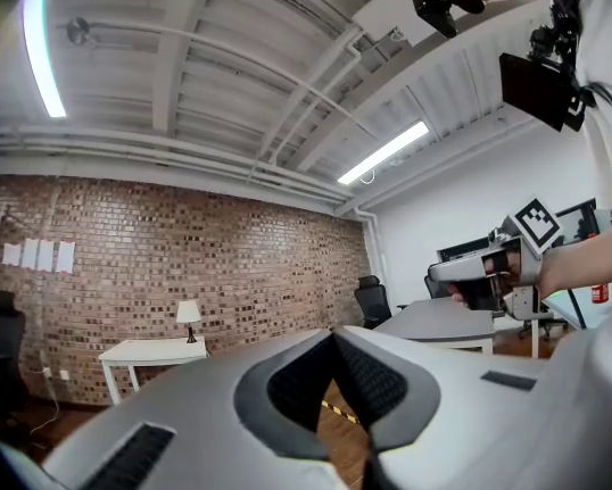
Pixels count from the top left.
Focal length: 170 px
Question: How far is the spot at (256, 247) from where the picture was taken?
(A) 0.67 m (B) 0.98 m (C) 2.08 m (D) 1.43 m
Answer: (C)

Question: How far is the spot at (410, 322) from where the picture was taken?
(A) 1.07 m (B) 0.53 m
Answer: (A)

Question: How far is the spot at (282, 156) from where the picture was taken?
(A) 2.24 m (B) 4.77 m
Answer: (A)

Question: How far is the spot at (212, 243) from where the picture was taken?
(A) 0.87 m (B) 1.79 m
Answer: (B)

